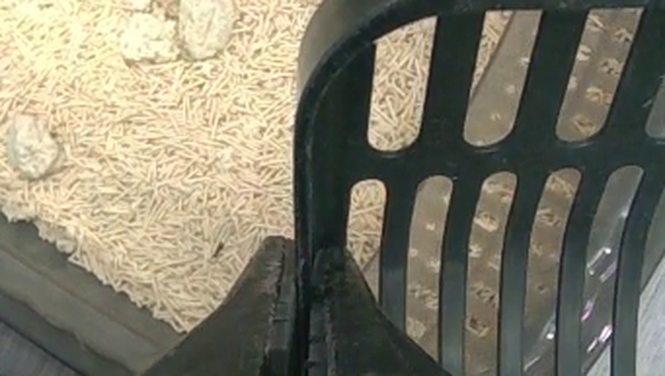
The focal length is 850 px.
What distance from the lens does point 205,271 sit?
33.1 centimetres

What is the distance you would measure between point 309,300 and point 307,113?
0.082 feet

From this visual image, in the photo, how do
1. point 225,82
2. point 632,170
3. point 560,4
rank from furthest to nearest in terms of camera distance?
point 225,82 > point 632,170 > point 560,4

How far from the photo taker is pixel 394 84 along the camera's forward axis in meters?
0.323

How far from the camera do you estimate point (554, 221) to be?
0.505 ft

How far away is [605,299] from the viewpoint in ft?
0.542

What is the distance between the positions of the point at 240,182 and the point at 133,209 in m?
0.046

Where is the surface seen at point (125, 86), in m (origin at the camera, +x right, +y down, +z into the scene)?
(-0.084, -0.041, 0.341)

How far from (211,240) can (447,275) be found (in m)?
0.191

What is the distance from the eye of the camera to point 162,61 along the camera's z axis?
33.9cm

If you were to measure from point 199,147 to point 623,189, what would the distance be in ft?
0.696

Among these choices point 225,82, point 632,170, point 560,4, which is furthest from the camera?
point 225,82

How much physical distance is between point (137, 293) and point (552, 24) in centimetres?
25.2

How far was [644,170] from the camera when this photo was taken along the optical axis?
0.144 meters

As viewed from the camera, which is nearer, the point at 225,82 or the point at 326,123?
the point at 326,123

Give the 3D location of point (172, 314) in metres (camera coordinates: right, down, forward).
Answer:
(-0.063, 0.050, 0.331)

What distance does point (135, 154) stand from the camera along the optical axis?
1.109ft

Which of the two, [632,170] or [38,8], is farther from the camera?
[38,8]

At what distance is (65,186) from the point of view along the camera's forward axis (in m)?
0.343

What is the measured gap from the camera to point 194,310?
33.1cm

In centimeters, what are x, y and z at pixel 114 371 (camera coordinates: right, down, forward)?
(-6.9, 5.8, 26.7)

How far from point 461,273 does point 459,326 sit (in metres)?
0.011
